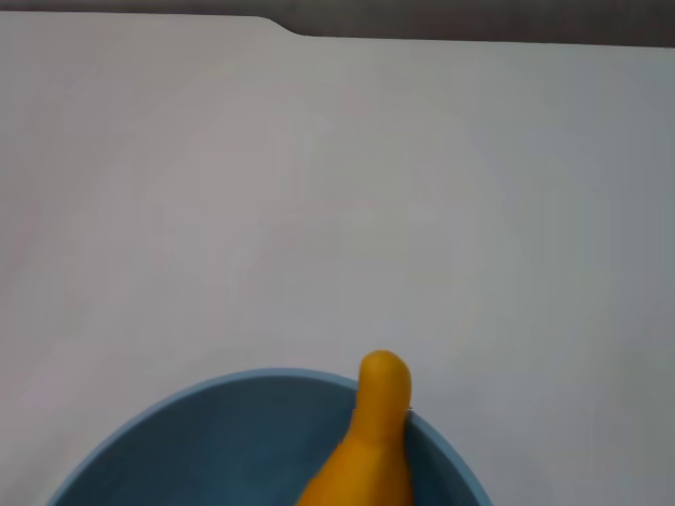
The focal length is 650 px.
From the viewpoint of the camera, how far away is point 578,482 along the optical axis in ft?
0.815

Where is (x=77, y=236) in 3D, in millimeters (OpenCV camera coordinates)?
(-160, -10, 408)

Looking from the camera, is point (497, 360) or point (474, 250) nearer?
point (497, 360)

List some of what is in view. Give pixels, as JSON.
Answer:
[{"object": "banana", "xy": [373, 449]}, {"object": "bowl", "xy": [212, 449]}]

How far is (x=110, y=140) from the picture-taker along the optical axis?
473mm

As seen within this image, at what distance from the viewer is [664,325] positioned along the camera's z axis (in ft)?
0.938

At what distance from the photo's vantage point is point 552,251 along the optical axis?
0.325 metres

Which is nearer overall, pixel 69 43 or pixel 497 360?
pixel 497 360

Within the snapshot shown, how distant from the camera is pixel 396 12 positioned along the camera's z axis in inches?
19.95

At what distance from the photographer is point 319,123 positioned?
1.433 ft

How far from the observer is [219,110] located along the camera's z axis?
0.471 meters

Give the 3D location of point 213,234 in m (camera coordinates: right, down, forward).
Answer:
(-0.073, -0.011, 0.385)

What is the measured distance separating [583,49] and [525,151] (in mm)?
107

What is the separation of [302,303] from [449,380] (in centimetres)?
8.7

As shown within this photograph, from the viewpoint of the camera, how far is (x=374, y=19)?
52.1cm

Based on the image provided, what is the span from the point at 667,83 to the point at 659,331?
0.595 ft

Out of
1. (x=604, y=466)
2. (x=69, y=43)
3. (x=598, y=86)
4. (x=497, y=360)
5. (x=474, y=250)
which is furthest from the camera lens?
(x=69, y=43)

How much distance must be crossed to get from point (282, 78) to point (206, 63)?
0.246 feet
